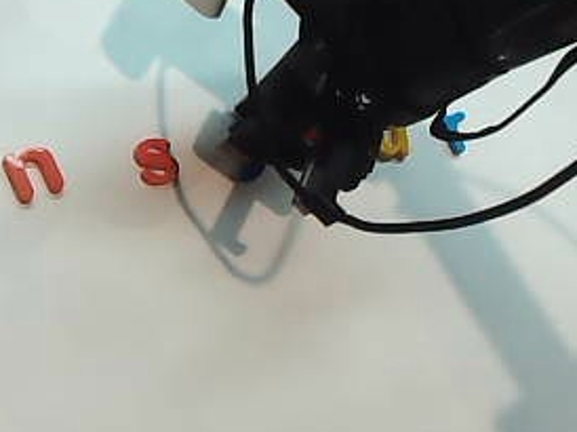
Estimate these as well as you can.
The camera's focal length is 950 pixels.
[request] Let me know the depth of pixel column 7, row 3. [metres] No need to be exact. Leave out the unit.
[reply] 0.47
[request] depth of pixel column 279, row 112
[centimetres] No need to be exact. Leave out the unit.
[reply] 43
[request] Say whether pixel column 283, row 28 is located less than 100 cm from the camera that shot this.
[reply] Yes
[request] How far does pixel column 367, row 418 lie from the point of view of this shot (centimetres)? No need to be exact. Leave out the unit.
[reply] 48
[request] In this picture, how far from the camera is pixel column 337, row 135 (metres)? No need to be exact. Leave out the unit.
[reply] 0.40
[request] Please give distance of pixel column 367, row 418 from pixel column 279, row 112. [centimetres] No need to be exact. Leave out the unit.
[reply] 16
